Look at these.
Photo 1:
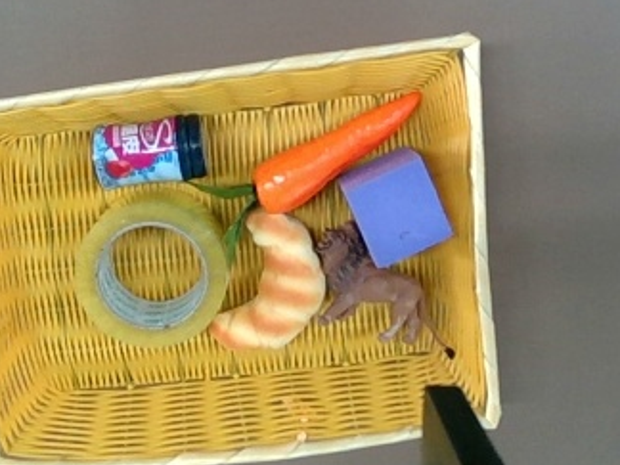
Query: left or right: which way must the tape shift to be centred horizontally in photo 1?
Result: Right
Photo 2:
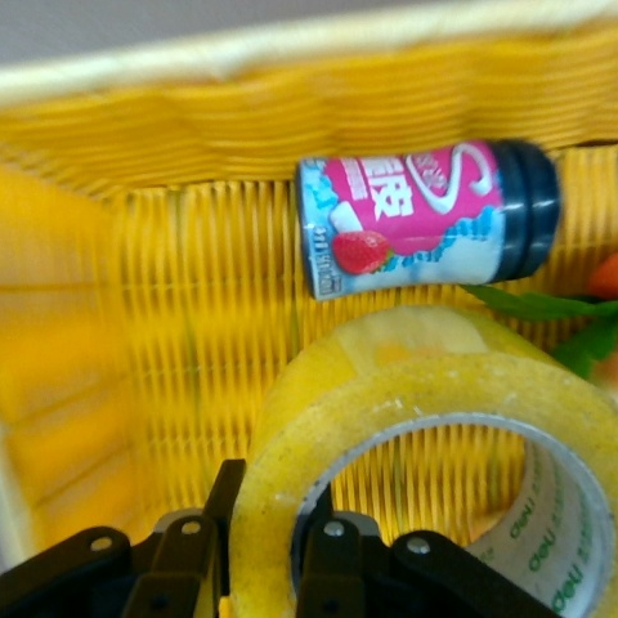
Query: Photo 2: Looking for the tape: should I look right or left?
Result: Right
